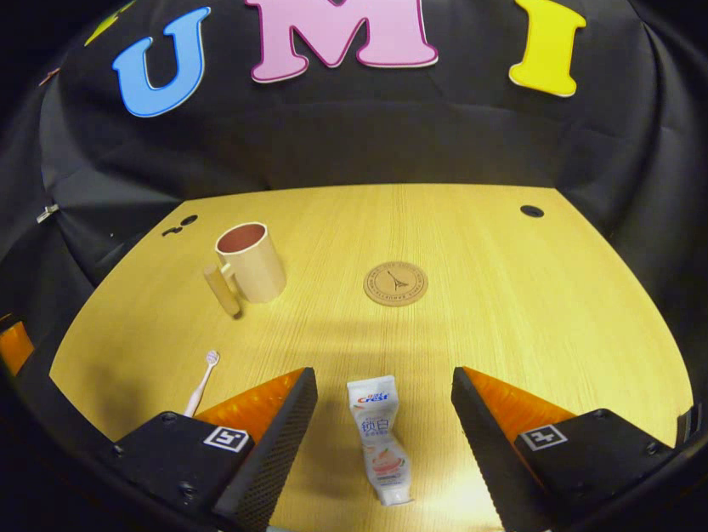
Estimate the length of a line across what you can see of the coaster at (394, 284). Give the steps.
Real size: about 9.2 cm
Edge pixels: (363, 286), (426, 281)
Size in the image = sqrt((426 - 363)^2 + (286 - 281)^2) = 63 px
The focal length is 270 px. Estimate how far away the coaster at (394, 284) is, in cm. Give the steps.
Depth = focal length * real size / size in the image = 270 * 9.2 / 63 = 39.4 cm
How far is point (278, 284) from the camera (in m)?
0.380
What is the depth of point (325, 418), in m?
0.229
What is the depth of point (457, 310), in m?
0.344
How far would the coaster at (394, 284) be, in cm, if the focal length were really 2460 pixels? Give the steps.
Depth = focal length * real size / size in the image = 2460 * 9.2 / 63 = 359.2 cm
